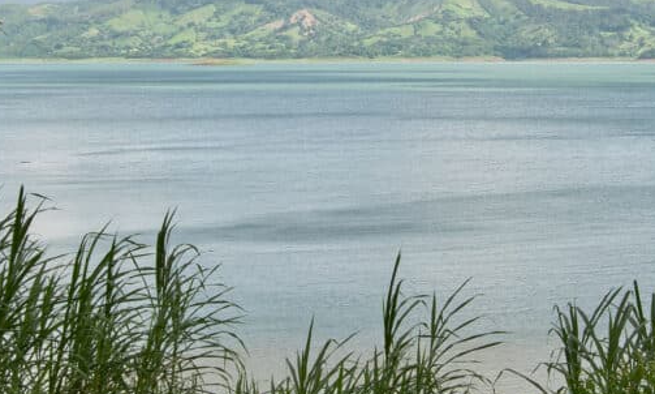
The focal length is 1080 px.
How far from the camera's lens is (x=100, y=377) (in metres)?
4.52

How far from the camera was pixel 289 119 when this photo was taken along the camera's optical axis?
7478cm

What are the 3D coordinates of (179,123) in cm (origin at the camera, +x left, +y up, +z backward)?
(964, 483, -7134)

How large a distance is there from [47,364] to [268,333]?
12490mm

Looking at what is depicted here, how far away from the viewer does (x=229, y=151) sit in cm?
5147

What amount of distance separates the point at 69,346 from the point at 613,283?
18.4m

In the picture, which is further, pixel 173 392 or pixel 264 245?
pixel 264 245

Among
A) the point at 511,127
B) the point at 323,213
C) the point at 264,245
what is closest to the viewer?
the point at 264,245

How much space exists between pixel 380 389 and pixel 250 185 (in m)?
33.5

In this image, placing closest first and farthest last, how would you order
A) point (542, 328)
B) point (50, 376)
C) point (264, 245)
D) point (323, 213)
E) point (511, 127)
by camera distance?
point (50, 376) → point (542, 328) → point (264, 245) → point (323, 213) → point (511, 127)

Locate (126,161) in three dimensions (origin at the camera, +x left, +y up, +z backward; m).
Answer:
(8.53, 1.56, -47.00)

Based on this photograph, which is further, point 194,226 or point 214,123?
point 214,123

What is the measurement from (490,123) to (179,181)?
34.5 meters

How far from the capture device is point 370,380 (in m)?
4.85

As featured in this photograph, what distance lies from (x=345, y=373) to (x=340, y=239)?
72.5 feet

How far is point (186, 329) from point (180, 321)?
0.16ft

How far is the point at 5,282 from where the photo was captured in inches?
178

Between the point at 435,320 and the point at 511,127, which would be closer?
the point at 435,320

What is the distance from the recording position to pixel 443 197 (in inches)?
1393

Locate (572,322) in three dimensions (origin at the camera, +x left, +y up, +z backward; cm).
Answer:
(-110, -56, -485)

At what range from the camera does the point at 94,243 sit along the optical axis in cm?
460

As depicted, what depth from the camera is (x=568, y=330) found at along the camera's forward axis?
4963 mm

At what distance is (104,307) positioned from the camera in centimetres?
466
